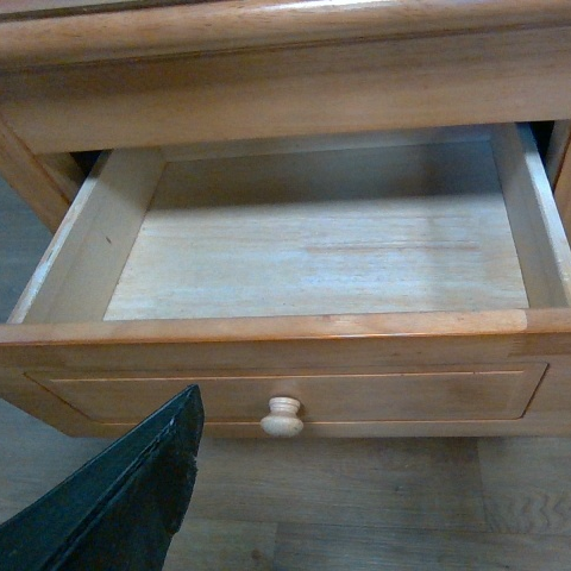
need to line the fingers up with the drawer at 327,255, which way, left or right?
For the drawer at 327,255, it's left.
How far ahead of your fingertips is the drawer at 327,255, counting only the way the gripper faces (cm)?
Approx. 27.7 centimetres.
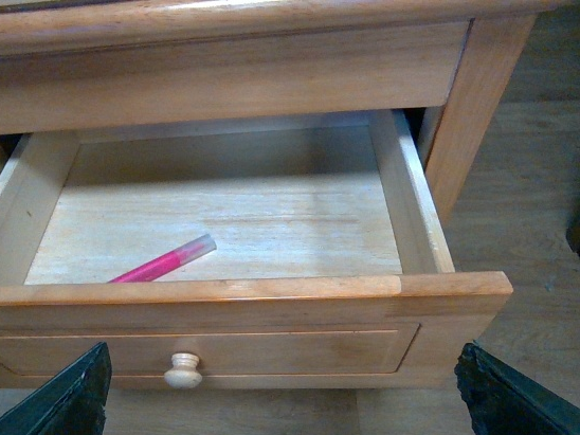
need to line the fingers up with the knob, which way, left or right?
For the knob, it's left.
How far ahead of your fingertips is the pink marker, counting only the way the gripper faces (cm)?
Approx. 23.7 centimetres.
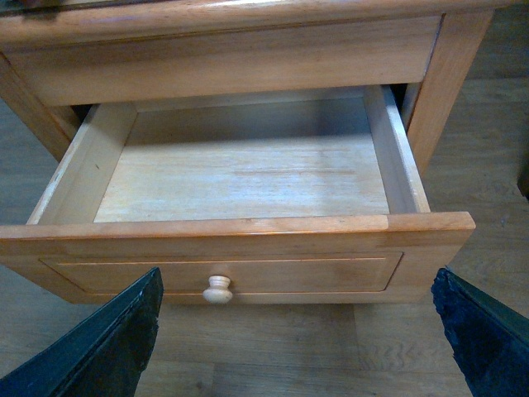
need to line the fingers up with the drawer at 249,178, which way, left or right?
For the drawer at 249,178, it's left.
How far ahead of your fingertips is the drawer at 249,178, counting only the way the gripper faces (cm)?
Approx. 27.5 centimetres.
